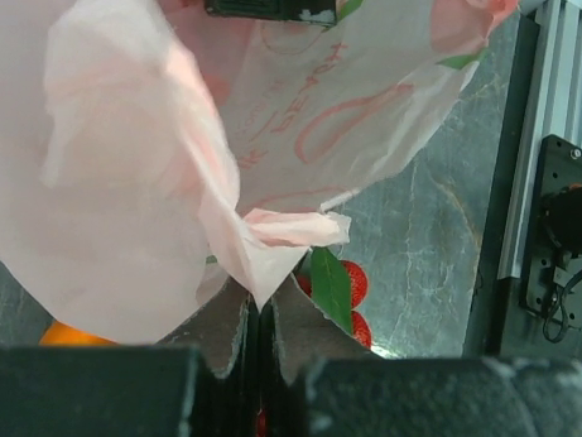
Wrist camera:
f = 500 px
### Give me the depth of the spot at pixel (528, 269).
48.9cm

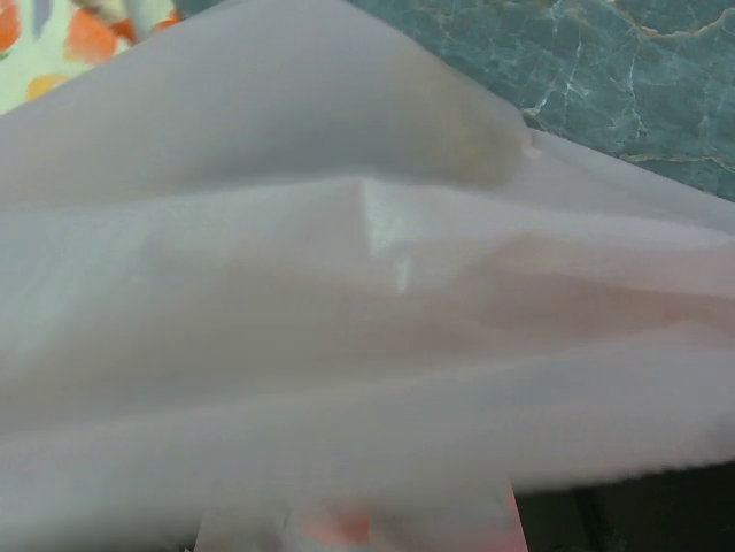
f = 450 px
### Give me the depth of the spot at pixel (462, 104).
22.5cm

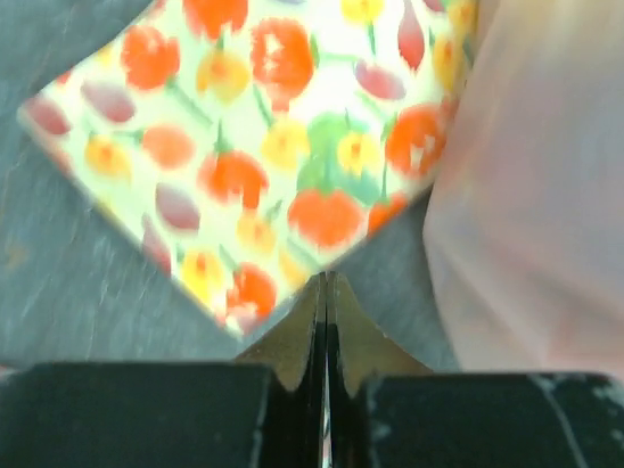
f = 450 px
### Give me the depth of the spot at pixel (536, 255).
20.2cm

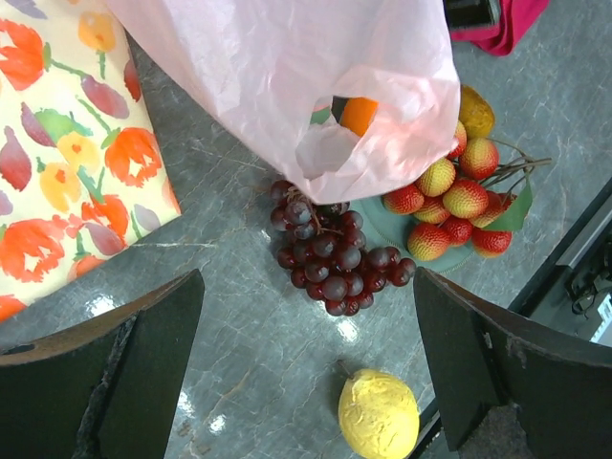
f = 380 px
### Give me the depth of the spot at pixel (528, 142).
49.3cm

